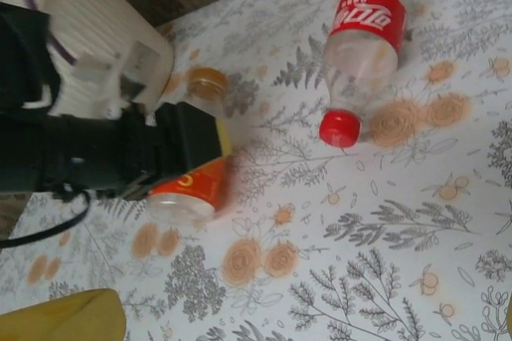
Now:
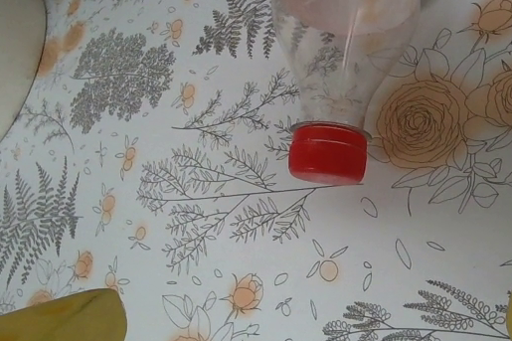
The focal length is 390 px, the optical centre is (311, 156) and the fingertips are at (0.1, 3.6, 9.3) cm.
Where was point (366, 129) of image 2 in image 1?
[362, 122]
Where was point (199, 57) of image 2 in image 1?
[274, 87]
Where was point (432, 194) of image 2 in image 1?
[393, 158]
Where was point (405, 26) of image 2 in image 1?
[391, 74]
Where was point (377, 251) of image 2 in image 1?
[361, 187]
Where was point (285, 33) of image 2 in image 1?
[329, 75]
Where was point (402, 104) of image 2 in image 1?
[385, 114]
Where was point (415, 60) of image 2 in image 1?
[395, 92]
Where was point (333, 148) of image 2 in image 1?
[342, 122]
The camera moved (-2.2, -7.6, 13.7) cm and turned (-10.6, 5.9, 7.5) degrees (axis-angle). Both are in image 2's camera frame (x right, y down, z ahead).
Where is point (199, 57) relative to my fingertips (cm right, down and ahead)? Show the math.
Same point in image 1: (274, 87)
Lens distortion: small
With the camera's turn undone = (274, 87) rotated by (10.6, -5.9, -7.5) degrees = (216, 16)
Shift in y = 16 - 57 = -41 px
Pixels from centre = 16 - 156 = -140 px
Depth = (focal length · move down - pixels from centre · move ahead) / shift = (390 · (-7.6) - (-140) · 13.7) / (-41) = (-2964 - (-1918)) / (-41) = -1046 / (-41) = 25.5 cm
Right of the camera = (x - centre x) · depth / focal length = (199 - 311) · 25.5 / 390 = -7.3 cm
Down from the camera = (y - centre y) · depth / focal length = (57 - 156) · 25.5 / 390 = -6.5 cm
Offset = (right, down, depth) - fingertips = (-7.3, -6.5, 25.5) - (0.1, 3.6, 9.3) = (-7.4, -10.1, 16.2) cm
Would the fingertips close on that exact spot? no
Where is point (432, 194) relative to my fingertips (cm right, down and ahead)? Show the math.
Same point in image 1: (393, 158)
Lens distortion: small
With the camera's turn undone = (393, 158) rotated by (10.6, -5.9, -7.5) degrees = (348, 78)
Shift in y = 78 - 194 = -116 px
Pixels from centre = 78 - 156 = -78 px
Depth = (focal length · move down - pixels from centre · move ahead) / shift = (390 · (-7.6) - (-78) · 13.7) / (-116) = (-2964 - (-1068.6)) / (-116) = -1895.4 / (-116) = 16.3 cm
Right of the camera = (x - centre x) · depth / focal length = (432 - 311) · 16.3 / 390 = 5.1 cm
Down from the camera = (y - centre y) · depth / focal length = (194 - 156) · 16.3 / 390 = 1.6 cm
Offset = (right, down, depth) - fingertips = (5.1, 1.6, 16.3) - (0.1, 3.6, 9.3) = (5.0, -2.0, 7.0) cm
Would the fingertips close on that exact spot? no
